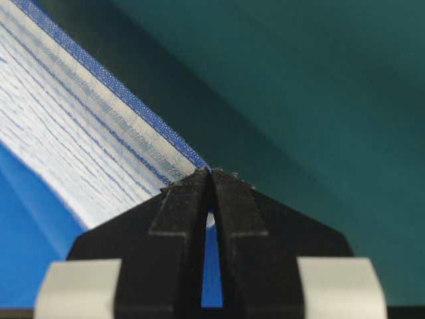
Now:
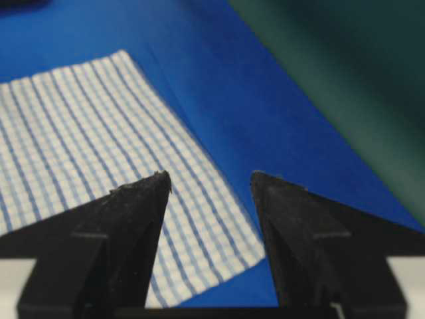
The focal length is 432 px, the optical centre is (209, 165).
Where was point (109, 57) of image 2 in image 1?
out of view
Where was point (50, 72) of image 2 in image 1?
out of view
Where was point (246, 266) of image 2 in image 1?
out of view
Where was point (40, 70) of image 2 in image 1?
out of view
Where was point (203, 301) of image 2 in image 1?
out of view
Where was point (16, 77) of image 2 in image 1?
out of view
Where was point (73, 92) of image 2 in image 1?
out of view
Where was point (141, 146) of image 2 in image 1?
out of view
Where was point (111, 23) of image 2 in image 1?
out of view
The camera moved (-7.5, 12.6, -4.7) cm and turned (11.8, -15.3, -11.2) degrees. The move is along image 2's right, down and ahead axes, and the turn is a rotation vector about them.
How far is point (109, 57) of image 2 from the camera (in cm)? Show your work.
Match in image 1: out of view, so can't triangulate
Depth ≈ 60.2 cm
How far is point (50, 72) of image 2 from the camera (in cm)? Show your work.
Match in image 1: out of view, so can't triangulate
Depth ≈ 56.9 cm
